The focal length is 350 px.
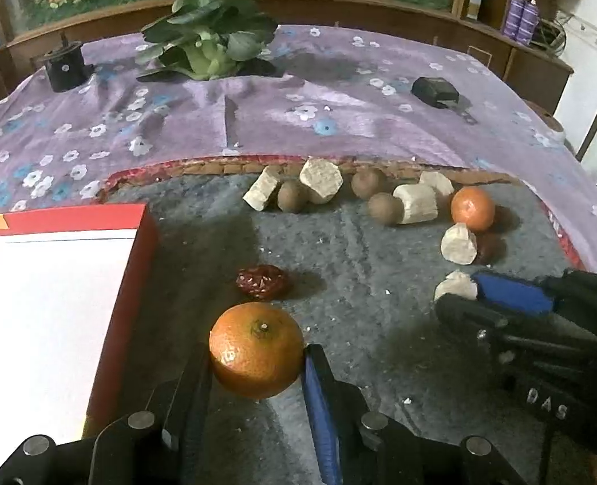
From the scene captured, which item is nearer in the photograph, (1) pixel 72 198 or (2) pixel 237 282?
(2) pixel 237 282

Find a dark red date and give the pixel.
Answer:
(263, 282)

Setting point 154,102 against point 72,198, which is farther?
point 154,102

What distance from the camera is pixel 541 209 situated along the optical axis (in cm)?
26.7

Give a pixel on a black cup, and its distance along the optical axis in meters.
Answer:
[65, 64], 0.374 meters

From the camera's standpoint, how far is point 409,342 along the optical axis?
0.184 meters

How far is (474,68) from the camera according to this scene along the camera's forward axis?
53.6cm

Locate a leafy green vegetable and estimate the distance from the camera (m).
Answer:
(208, 36), 0.349 m

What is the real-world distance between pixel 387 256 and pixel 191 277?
0.122 metres

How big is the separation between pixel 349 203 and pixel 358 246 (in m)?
0.038

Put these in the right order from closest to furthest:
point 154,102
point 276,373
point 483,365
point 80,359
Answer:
point 276,373 < point 80,359 < point 483,365 < point 154,102

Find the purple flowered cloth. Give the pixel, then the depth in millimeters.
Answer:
[202, 116], 331 millimeters

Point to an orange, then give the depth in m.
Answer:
[257, 350], 0.105 m

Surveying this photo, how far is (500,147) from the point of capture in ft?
1.164

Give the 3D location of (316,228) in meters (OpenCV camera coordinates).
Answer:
(0.012, -0.009, 0.233)

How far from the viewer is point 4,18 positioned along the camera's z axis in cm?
79.6

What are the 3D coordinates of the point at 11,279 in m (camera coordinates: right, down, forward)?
(-0.191, 0.021, 0.179)

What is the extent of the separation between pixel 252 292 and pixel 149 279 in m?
0.062

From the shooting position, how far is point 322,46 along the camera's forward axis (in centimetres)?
51.2

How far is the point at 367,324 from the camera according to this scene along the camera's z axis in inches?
7.47

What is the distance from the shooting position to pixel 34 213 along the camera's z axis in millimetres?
187

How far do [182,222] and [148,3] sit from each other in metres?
1.192

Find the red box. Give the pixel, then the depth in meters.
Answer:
(122, 310), 0.150 meters
